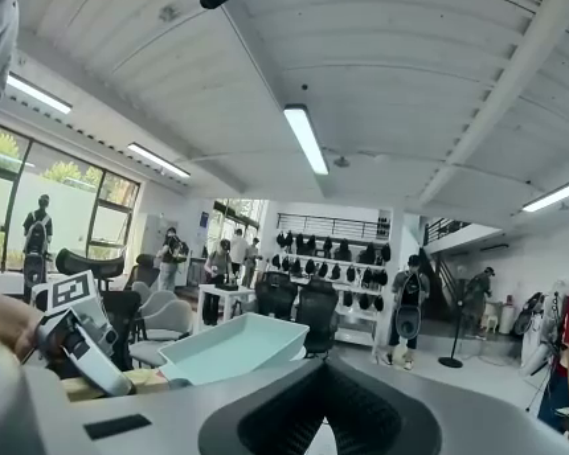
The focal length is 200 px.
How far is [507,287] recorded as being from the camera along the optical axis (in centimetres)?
287.4

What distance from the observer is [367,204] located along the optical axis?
144.89 inches

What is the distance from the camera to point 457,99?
4.200ft

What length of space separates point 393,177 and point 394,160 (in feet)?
1.715

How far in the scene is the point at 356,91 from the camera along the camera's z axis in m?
1.676

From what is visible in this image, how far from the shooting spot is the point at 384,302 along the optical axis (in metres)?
2.800

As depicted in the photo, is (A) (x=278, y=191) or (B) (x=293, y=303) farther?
(A) (x=278, y=191)

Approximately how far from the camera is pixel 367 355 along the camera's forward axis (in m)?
2.481

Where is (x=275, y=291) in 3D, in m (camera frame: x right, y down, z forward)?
(-0.115, 0.744, 2.278)

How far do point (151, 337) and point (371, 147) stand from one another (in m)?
3.165

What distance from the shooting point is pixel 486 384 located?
1281mm

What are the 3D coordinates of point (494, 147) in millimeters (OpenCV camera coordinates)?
(2275, -1046, 1488)

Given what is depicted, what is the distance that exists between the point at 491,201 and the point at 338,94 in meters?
3.228

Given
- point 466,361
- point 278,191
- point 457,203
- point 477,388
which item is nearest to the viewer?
point 477,388

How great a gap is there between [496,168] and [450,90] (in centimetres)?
147.8

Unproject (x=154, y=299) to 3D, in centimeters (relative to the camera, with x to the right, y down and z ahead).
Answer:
(-137.2, 68.4, 187.0)

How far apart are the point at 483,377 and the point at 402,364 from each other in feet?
4.230

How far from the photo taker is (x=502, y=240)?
10.818 feet

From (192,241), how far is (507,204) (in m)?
7.589

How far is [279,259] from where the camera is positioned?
349.2 centimetres

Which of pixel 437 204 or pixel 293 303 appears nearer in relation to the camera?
pixel 293 303

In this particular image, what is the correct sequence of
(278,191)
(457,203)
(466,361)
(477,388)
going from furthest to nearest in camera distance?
(278,191), (457,203), (466,361), (477,388)
